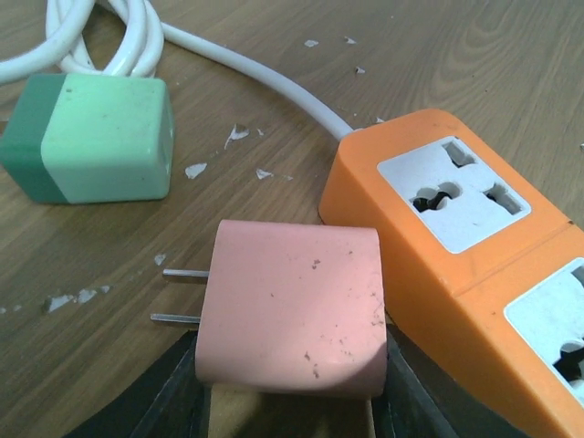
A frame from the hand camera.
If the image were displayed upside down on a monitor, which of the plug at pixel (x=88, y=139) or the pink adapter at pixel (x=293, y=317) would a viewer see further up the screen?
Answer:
The pink adapter
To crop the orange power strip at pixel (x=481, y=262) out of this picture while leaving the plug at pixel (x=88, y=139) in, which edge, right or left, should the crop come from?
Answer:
Right
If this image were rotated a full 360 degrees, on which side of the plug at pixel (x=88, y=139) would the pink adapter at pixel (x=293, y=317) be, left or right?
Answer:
Right
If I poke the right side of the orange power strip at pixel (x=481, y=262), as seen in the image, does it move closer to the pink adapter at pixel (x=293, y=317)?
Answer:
Yes
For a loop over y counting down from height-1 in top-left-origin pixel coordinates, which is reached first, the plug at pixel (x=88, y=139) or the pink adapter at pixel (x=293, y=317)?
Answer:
The pink adapter
